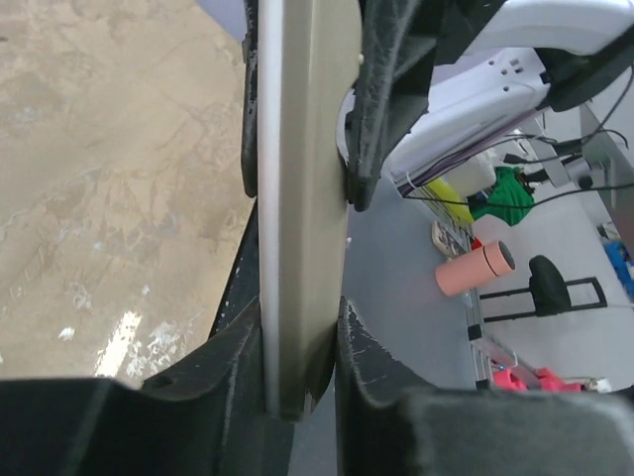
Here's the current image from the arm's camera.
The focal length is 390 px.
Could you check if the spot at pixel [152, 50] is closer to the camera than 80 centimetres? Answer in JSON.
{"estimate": true}
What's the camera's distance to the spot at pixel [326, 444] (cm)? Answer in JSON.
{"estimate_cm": 40.0}
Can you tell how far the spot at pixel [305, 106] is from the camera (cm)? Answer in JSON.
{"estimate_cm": 8.8}
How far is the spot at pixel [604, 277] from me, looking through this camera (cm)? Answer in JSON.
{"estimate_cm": 217.7}
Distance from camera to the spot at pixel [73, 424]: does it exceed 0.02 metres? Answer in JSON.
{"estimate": true}
